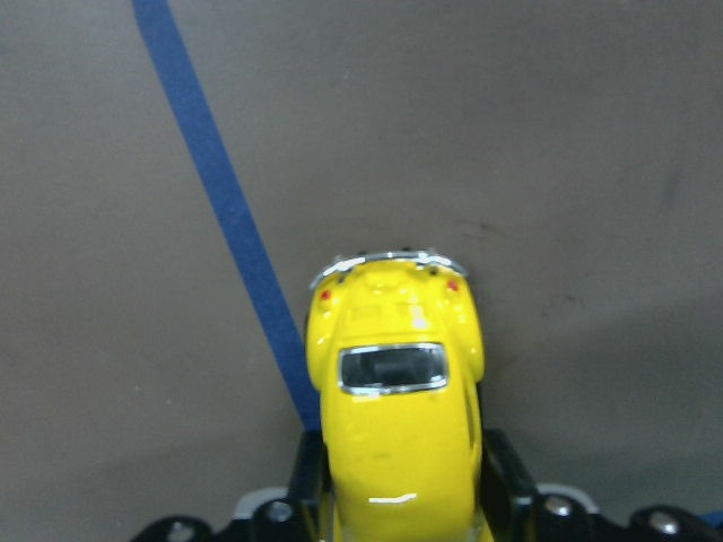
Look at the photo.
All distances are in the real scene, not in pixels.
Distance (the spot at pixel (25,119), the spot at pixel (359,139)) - 0.096 meters.
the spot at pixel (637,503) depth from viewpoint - 0.164 meters.
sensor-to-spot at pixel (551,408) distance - 0.158 meters.
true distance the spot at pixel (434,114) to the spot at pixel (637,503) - 0.135 meters.
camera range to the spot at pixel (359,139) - 0.142 meters.
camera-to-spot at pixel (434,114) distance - 0.138 meters.
